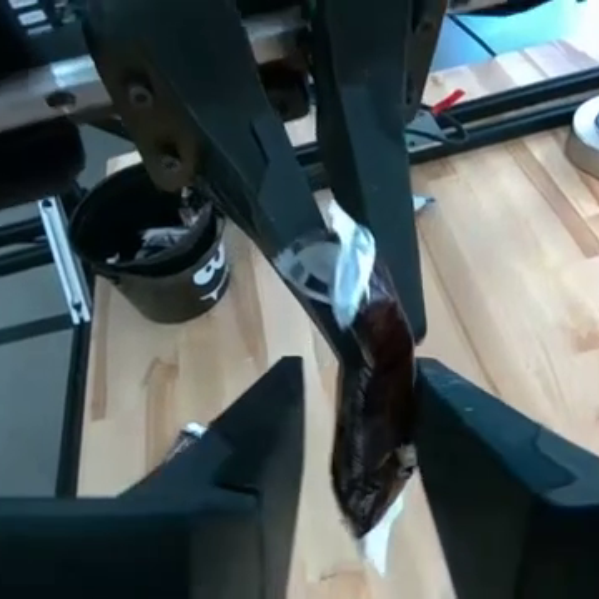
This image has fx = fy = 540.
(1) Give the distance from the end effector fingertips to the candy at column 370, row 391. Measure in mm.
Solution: 15
